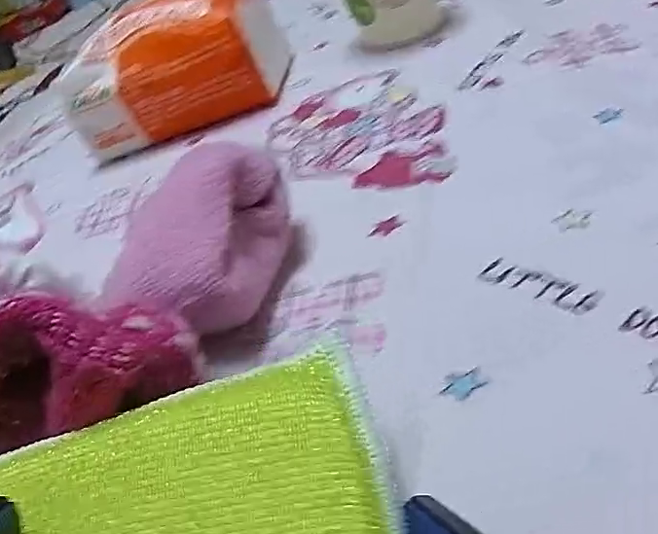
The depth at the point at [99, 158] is 38.5 cm.
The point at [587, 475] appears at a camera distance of 13.0 cm.
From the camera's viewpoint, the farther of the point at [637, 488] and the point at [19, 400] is the point at [19, 400].
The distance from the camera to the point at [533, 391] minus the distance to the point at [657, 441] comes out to 2.3 cm.
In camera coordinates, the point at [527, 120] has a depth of 25.4 cm.
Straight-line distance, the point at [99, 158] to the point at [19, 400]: 25.4 cm.
